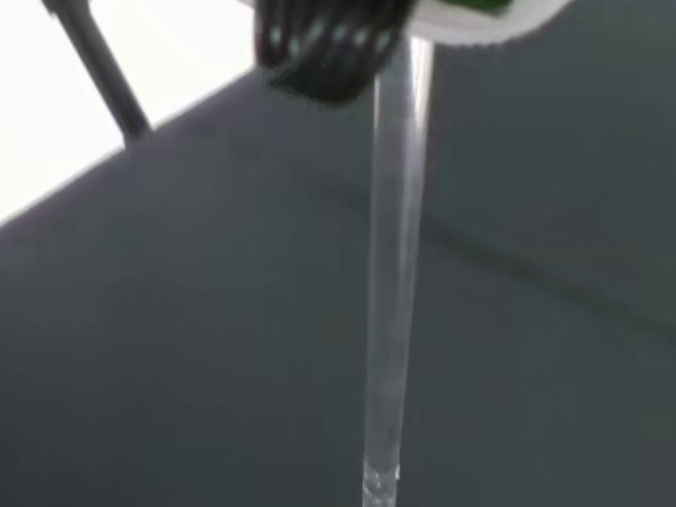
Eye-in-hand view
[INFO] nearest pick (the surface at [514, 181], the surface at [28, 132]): The surface at [514, 181]
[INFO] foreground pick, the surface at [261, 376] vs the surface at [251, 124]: The surface at [261, 376]
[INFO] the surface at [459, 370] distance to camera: 22 inches
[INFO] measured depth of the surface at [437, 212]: 26 inches
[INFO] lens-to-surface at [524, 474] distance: 20 inches
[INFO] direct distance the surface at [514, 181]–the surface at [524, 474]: 8 inches
